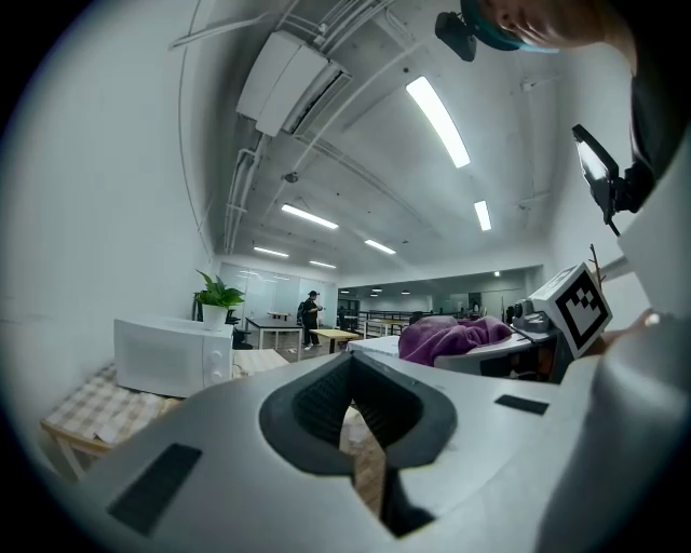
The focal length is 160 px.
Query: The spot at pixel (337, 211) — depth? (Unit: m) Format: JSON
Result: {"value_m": 4.1}
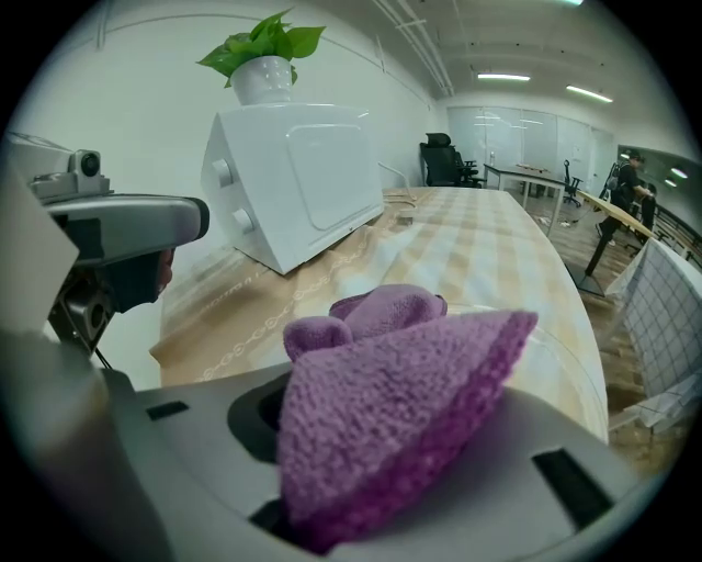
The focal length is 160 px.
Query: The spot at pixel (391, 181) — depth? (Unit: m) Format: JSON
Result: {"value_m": 1.9}
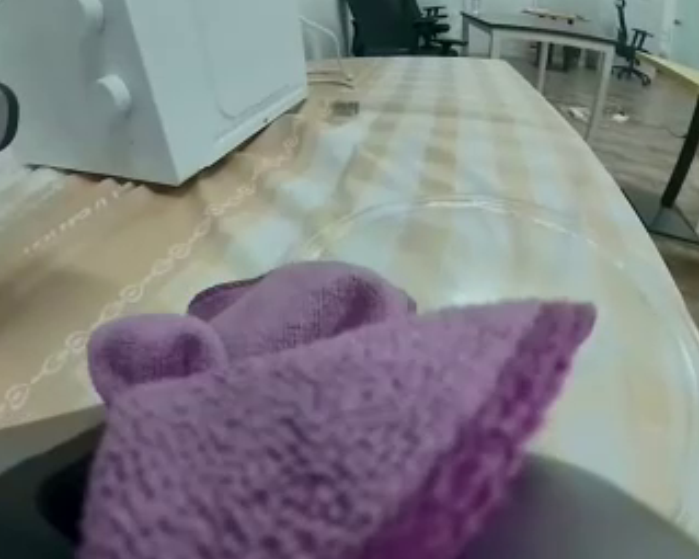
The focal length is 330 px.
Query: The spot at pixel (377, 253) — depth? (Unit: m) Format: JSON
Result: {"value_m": 0.2}
